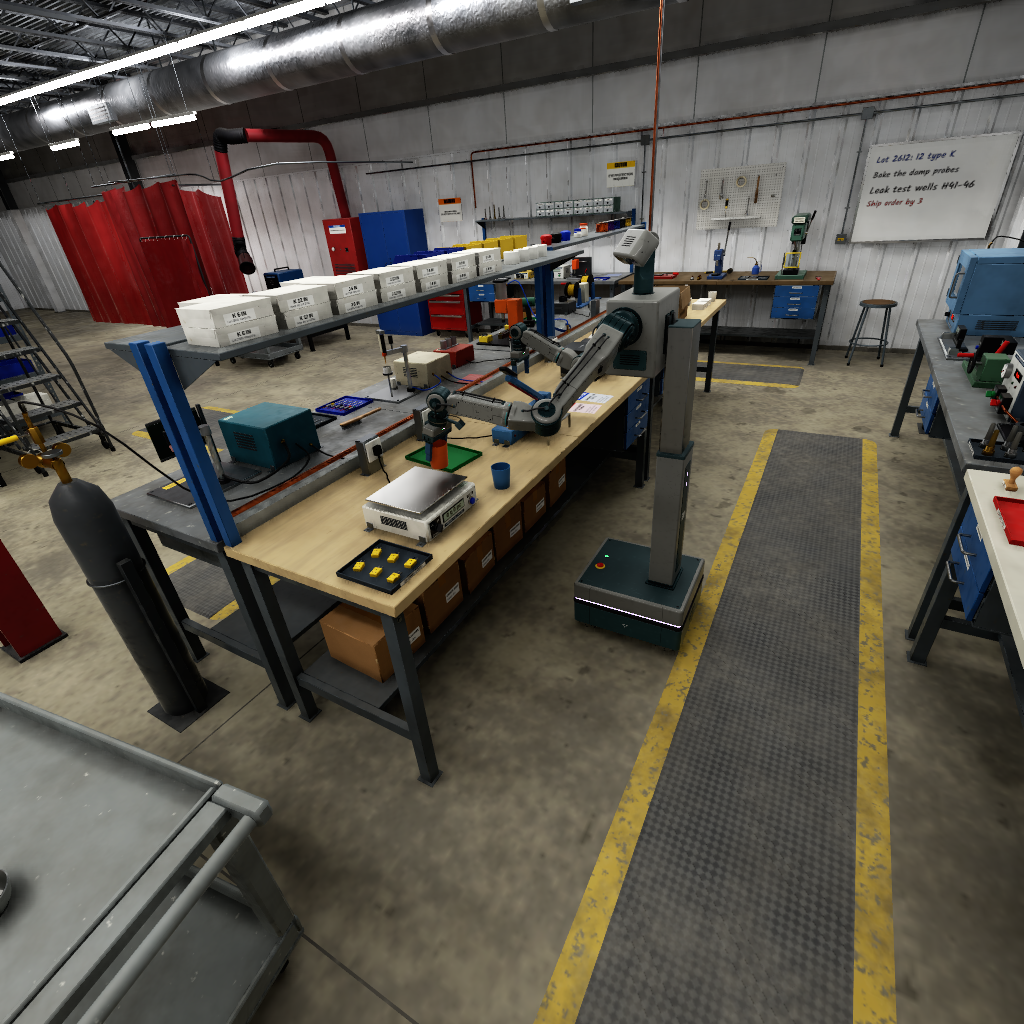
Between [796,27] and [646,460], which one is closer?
[646,460]

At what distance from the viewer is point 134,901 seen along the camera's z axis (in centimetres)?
96.2

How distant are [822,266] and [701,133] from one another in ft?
6.676

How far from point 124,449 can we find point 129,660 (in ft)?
11.276

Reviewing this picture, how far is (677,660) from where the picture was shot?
94.92 inches

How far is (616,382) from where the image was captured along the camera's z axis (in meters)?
3.108

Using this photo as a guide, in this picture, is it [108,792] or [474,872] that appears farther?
[474,872]

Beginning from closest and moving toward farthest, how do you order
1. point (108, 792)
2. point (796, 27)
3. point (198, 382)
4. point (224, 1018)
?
point (108, 792) < point (224, 1018) < point (796, 27) < point (198, 382)

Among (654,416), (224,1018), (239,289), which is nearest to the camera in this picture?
(224,1018)

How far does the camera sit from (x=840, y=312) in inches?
246.40

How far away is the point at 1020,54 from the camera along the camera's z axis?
4738mm

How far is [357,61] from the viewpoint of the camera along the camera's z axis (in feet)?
19.672

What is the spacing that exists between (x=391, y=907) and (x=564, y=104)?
8058 millimetres

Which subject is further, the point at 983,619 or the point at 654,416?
the point at 654,416

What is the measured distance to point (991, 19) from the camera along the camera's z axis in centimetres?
472.5

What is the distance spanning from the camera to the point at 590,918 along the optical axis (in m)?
1.576

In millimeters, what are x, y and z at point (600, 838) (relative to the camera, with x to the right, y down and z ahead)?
(292, 1078, 1774)

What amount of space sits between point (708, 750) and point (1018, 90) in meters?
6.676

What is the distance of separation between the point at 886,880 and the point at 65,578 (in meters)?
4.315

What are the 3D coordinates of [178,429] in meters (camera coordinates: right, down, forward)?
(-1.014, -0.251, 1.634)

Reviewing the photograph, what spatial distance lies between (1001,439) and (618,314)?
5.410ft

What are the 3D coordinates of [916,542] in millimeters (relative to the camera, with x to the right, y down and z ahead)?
(2293, 173, 3045)

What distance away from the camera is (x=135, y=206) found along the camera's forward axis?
8.328 meters
